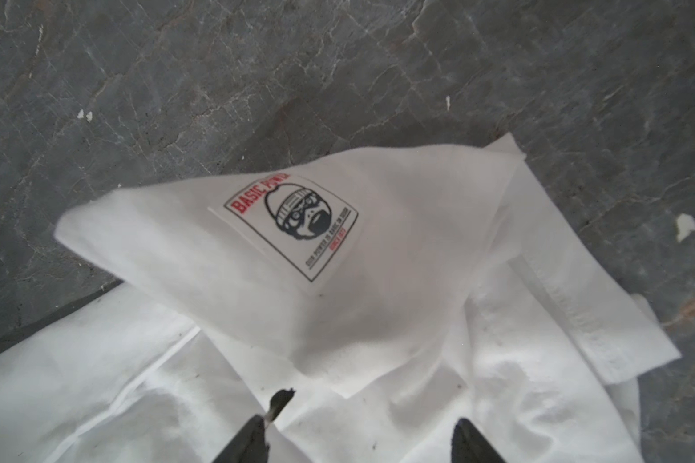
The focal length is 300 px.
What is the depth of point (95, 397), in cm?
18.8
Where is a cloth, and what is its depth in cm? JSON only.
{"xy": [466, 314], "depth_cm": 14.3}
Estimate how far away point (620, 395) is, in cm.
13.3
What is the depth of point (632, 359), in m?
0.131
